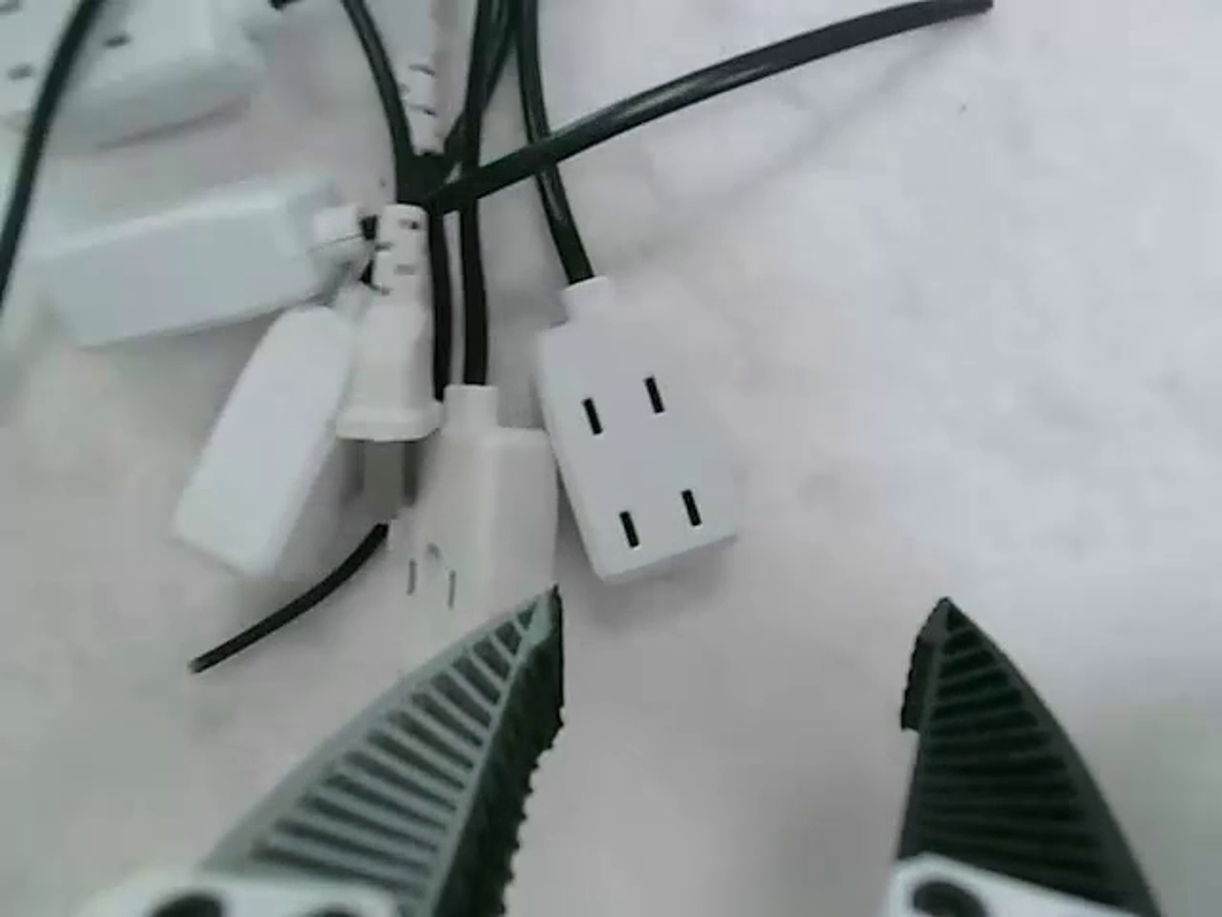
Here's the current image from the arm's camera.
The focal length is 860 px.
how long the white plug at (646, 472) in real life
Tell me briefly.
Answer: Probably 0.058 metres.
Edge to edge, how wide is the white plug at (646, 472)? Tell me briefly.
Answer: About 0.028 metres, judging by the image.
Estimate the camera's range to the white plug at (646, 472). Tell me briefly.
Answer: I'd say 0.170 metres.
